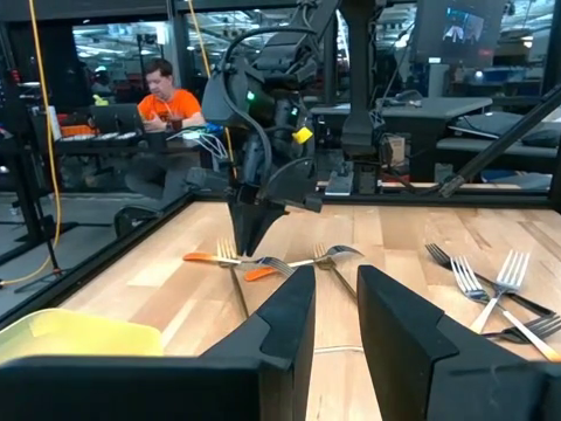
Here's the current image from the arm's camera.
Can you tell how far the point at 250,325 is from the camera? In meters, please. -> 0.07m
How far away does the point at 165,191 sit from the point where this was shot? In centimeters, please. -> 308cm
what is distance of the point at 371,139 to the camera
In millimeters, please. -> 675mm
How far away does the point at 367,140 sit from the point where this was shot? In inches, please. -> 27in
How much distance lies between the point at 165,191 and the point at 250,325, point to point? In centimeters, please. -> 315cm
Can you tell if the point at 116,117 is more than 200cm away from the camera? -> yes
